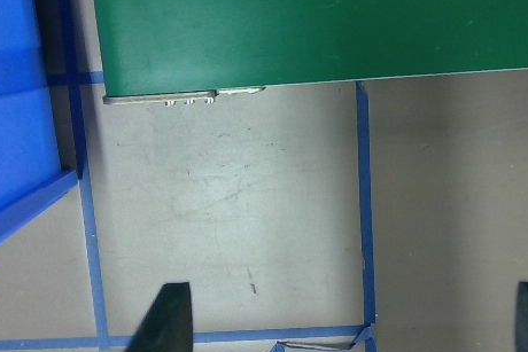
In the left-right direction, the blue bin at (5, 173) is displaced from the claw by 230 mm left.
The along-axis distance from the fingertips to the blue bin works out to 205 mm.
